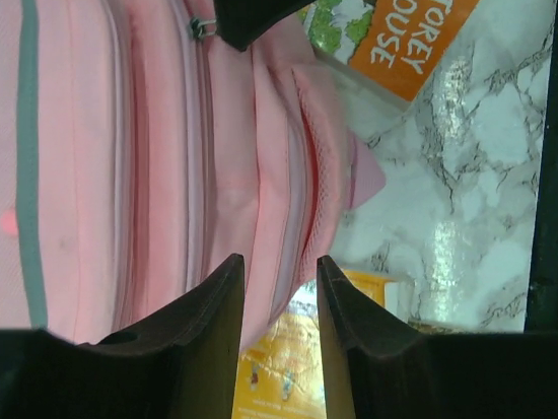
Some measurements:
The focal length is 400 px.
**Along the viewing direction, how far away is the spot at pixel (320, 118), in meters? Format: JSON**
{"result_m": 0.227}

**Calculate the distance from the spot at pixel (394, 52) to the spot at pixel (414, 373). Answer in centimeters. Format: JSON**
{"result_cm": 26.8}

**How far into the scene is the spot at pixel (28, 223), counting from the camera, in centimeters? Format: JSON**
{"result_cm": 21.2}

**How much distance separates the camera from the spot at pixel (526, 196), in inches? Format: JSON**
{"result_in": 11.2}

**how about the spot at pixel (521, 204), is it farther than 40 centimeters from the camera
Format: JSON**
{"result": false}

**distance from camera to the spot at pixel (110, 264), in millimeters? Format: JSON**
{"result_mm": 198}

